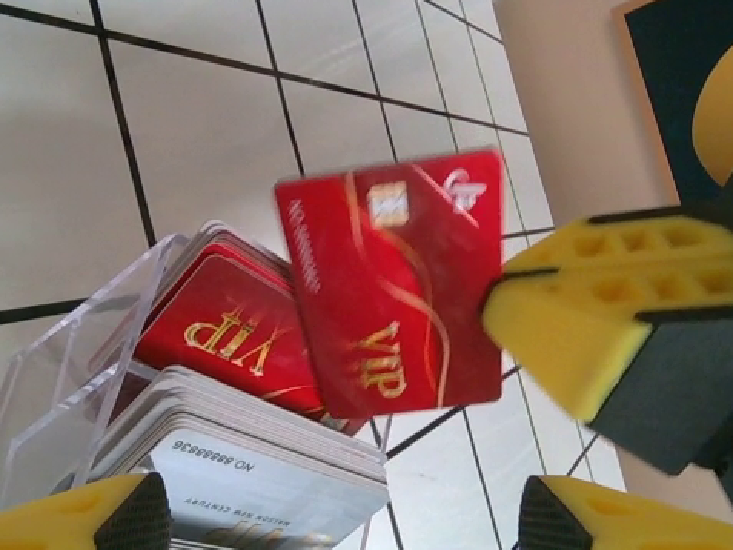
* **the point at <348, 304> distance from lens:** 16.2 centimeters
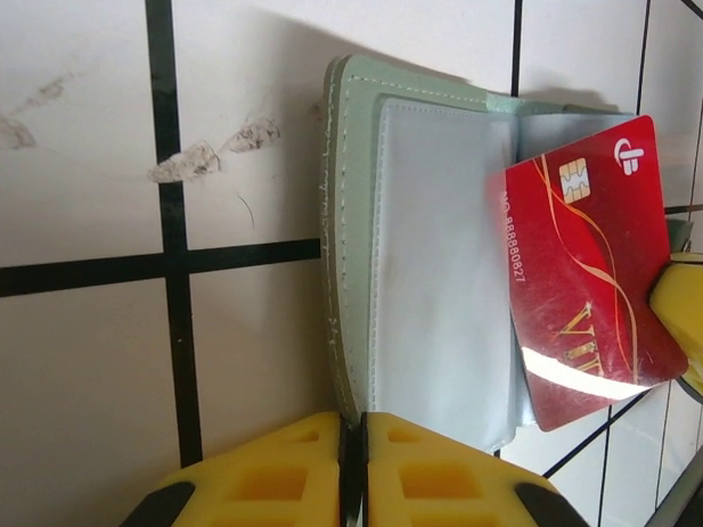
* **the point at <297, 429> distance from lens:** 8.0 centimeters
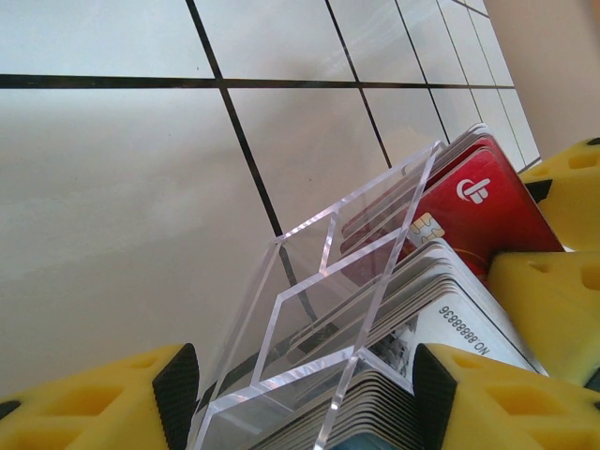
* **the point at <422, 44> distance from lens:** 29.8 centimeters
